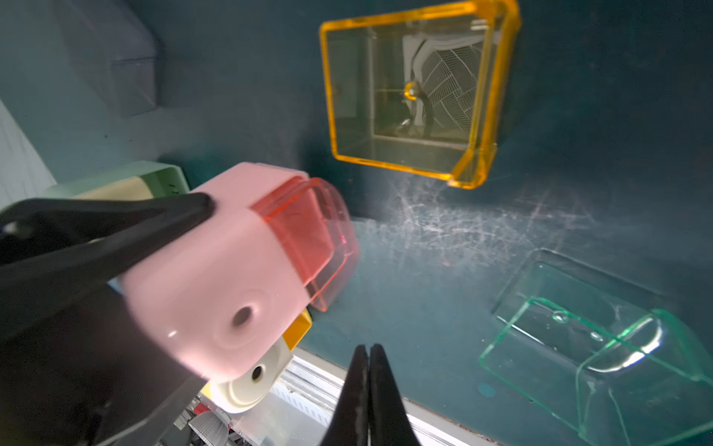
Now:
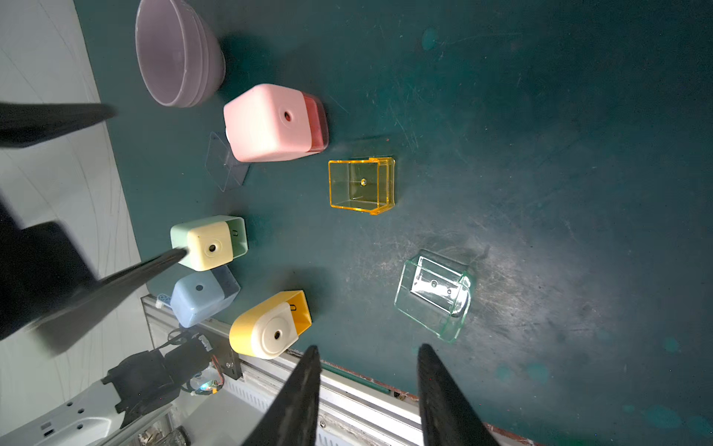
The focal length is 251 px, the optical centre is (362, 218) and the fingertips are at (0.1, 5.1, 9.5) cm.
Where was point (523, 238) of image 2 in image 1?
out of view
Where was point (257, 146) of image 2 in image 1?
out of view
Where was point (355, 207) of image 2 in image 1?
[393, 161]
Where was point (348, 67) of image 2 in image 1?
out of view
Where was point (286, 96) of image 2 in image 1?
out of view
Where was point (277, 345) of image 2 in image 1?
[257, 391]
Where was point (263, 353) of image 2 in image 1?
[235, 407]
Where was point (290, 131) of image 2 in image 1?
out of view
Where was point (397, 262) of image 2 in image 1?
[477, 266]
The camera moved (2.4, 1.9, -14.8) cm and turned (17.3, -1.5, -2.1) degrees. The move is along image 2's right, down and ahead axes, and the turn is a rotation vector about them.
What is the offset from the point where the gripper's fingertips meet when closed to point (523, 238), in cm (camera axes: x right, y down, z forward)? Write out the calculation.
Same point in image 1: out of view, so can't triangulate
Depth by eye ≈ 20.0 cm
Right of the camera = (x - centre x) * depth / focal length = (523 - 362) * 20.0 / 251 = 12.8 cm
Down from the camera = (y - centre y) * depth / focal length = (238 - 218) * 20.0 / 251 = 1.6 cm
From the fingertips = (right, down, depth) - fingertips = (12.8, 1.6, 20.0) - (0.1, 5.1, 9.5) = (12.7, -3.5, 10.5) cm
Would the fingertips close on that exact spot? no
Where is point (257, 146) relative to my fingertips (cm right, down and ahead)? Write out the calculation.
Same point in image 1: out of view, so can't triangulate
Depth by eye ≈ 22.5 cm
Right of the camera ≈ -9.5 cm
Down from the camera ≈ -6.0 cm
From the fingertips = (right, down, depth) - fingertips = (-9.5, -6.0, 22.5) - (0.1, 5.1, 9.5) = (-9.6, -11.1, 13.0) cm
Would the fingertips close on that exact spot? no
